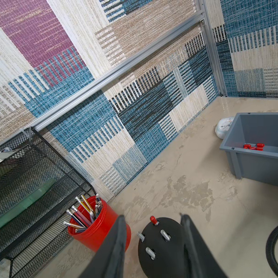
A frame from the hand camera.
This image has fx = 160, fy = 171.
Moving straight along its axis, the tool tip reaches the level of the fitted sleeve near (152, 219) after 16 cm.
